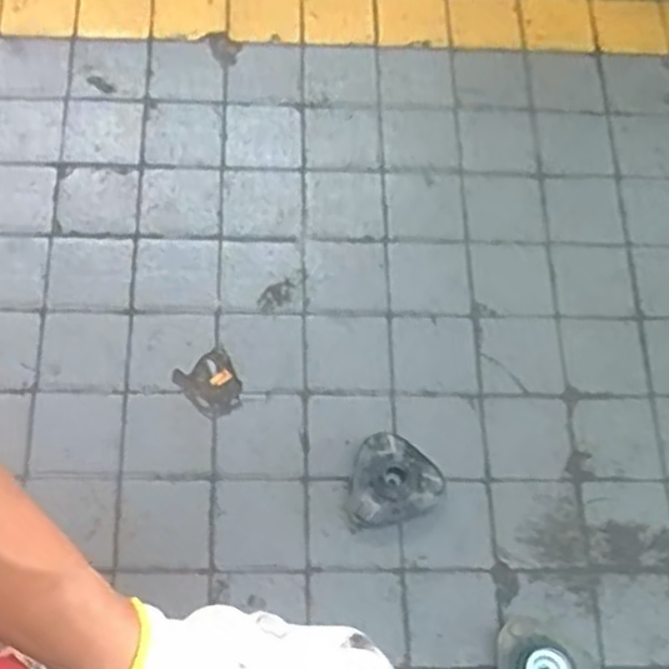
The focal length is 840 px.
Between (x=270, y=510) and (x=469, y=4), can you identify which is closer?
(x=270, y=510)

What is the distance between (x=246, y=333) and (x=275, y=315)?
2.38 inches

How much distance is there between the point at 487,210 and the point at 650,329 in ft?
1.22

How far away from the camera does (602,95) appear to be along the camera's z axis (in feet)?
5.78

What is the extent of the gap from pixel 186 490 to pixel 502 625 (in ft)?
1.79

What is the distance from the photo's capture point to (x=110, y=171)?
1590 mm

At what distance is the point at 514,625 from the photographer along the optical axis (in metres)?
1.26

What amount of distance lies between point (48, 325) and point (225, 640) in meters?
1.14

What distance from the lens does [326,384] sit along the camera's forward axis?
1459 millimetres

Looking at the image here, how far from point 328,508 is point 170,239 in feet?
1.88

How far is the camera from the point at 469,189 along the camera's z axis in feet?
5.49

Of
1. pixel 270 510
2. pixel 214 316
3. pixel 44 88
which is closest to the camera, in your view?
pixel 270 510

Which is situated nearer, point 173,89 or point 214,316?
point 214,316

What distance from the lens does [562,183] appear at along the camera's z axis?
5.560 feet

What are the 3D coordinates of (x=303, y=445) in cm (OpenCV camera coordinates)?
(-5.4, 18.9, 141.0)

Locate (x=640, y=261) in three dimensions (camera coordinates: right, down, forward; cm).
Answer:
(56.6, -12.8, 164.2)

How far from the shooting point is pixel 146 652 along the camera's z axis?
0.41 metres

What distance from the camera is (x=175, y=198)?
1.59 meters

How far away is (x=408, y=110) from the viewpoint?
1.79 m

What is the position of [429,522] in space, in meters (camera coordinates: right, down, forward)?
(0.153, 0.304, 1.348)

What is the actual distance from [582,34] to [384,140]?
20.78 inches

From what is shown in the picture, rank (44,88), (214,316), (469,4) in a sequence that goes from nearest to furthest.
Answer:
(214,316) < (44,88) < (469,4)

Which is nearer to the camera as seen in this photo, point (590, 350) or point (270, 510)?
point (270, 510)
